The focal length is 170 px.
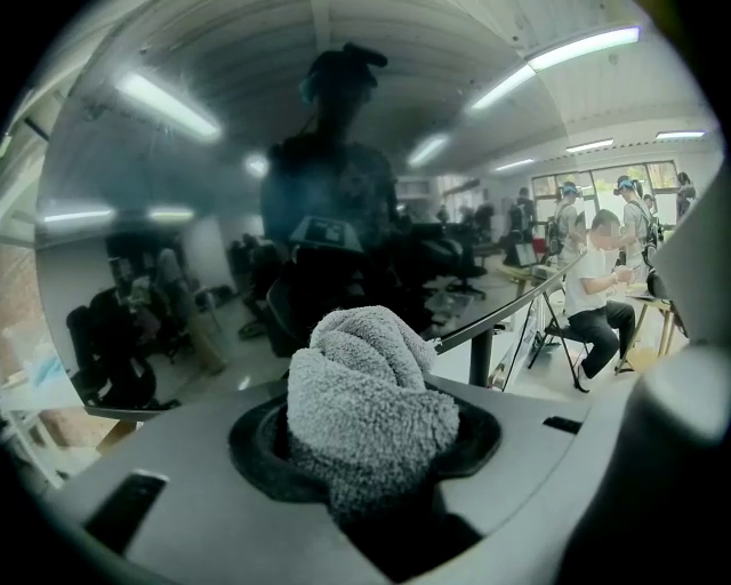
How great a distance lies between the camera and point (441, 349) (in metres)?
0.142

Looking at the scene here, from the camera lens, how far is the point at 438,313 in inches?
5.48

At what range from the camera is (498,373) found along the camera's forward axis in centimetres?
92.8

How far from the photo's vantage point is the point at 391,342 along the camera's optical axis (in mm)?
95

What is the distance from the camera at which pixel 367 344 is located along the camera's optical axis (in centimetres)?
9.3

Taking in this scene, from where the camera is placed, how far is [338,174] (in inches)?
3.73

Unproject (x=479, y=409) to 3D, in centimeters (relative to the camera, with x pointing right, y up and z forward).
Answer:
(4.7, -4.9, 5.4)

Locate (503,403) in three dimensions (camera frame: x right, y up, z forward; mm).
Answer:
(60, -48, 54)

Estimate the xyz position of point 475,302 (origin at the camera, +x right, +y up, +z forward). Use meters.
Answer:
(0.112, -0.012, 0.153)

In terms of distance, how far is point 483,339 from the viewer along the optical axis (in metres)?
0.346

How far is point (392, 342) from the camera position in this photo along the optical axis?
0.095m

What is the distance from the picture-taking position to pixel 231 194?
7.7cm
